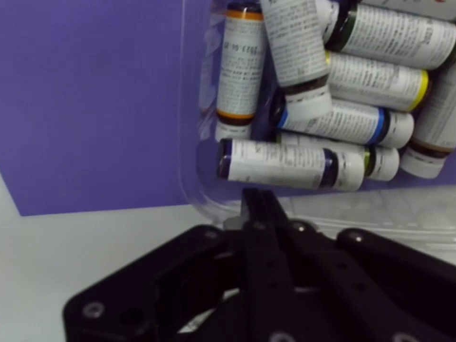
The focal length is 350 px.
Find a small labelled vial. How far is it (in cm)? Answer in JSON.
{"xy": [255, 162], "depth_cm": 18.4}
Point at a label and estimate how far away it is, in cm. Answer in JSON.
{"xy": [291, 14], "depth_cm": 15.0}
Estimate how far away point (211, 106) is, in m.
0.214
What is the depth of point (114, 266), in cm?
30.2
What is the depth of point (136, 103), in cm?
22.4
